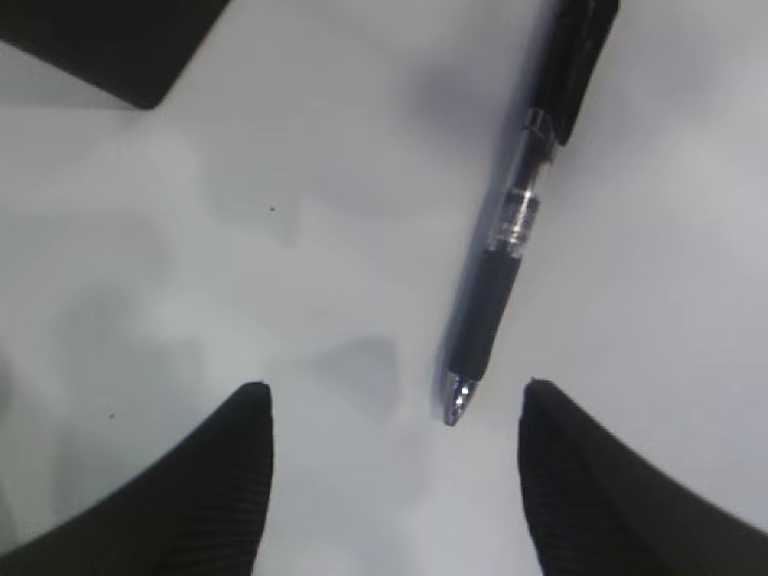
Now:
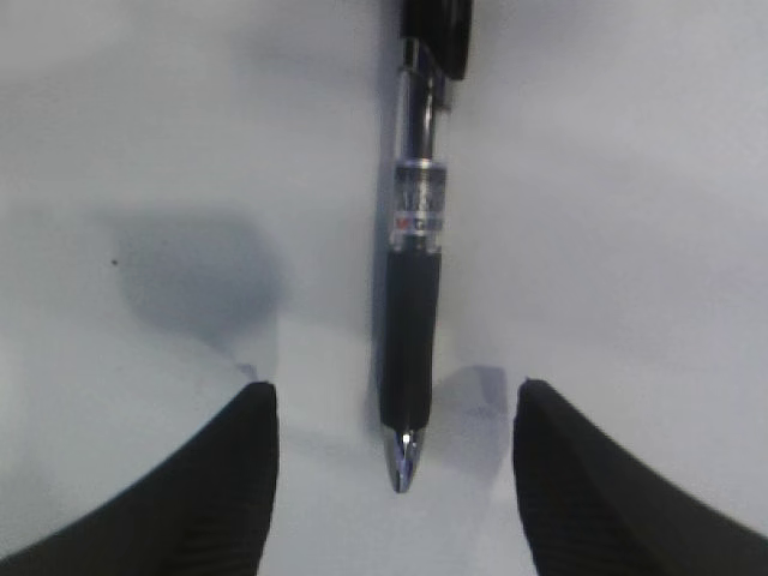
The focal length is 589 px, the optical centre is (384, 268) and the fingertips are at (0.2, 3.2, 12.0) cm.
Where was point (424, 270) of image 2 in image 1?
[507, 267]
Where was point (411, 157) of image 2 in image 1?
[518, 187]
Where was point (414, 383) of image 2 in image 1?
[481, 345]
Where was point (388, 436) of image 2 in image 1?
[451, 379]
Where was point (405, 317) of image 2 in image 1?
[486, 296]
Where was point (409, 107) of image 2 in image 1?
[526, 153]
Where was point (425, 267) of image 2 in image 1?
[508, 265]
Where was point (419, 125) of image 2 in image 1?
[530, 167]
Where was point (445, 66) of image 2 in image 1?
[557, 132]
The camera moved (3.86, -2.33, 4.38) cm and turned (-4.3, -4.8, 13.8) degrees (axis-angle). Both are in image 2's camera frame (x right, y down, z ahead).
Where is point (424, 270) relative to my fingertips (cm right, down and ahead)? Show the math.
Same point in image 1: (507, 267)
Lens distortion: small
Without the rotation = (507, 267) rotated by (4.3, 4.8, -13.8) degrees = (551, 186)
Disparity in x = 551 - 424 = 127 px
Pixels from centre = 551 - 384 = 167 px
Depth = (focal length × move right - pixels from centre × move ahead) / disparity = (589 × 3.86 - 167 × 4.38) / 127 = (2273.54 - 731.46) / 127 = 1542.08 / 127 = 12.1 cm
Right of the camera = (x - centre x) × depth / focal length = (424 - 384) × 12.1 / 589 = 0.8 cm
Down from the camera = (y - centre y) × depth / focal length = (270 - 268) × 12.1 / 589 = 0.0 cm
From the fingertips = (right, down, depth) - fingertips = (0.8, 0.0, 12.1) - (0.2, 3.2, 12.0) = (0.6, -3.2, 0.1) cm
Between the fingers? no
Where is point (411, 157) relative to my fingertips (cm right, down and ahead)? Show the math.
Same point in image 1: (518, 187)
Lens distortion: small
Without the rotation = (518, 187) rotated by (4.3, 4.8, -13.8) degrees = (543, 103)
Disparity in x = 543 - 411 = 132 px
Pixels from centre = 543 - 384 = 159 px
Depth = (focal length × move right - pixels from centre × move ahead) / disparity = (589 × 3.86 - 159 × 4.38) / 132 = (2273.54 - 696.42) / 132 = 1577.12 / 132 = 11.9 cm
Right of the camera = (x - centre x) × depth / focal length = (411 - 384) × 11.9 / 589 = 0.5 cm
Down from the camera = (y - centre y) × depth / focal length = (157 - 268) × 11.9 / 589 = -2.2 cm
From the fingertips = (right, down, depth) - fingertips = (0.5, -2.2, 11.9) - (0.2, 3.2, 12.0) = (0.3, -5.4, -0.1) cm
Between the fingers? no
